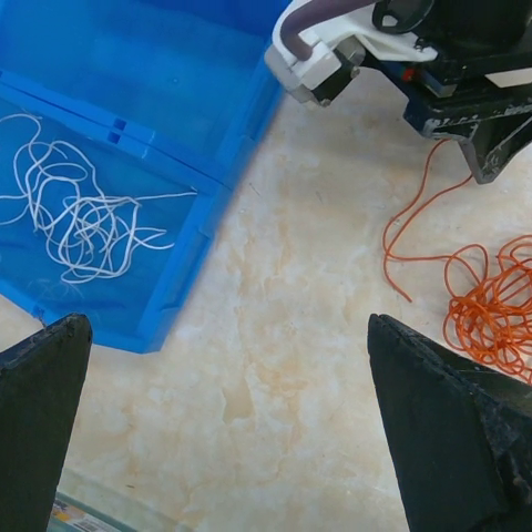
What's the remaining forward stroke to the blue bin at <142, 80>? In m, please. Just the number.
0.365

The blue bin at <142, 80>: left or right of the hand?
left

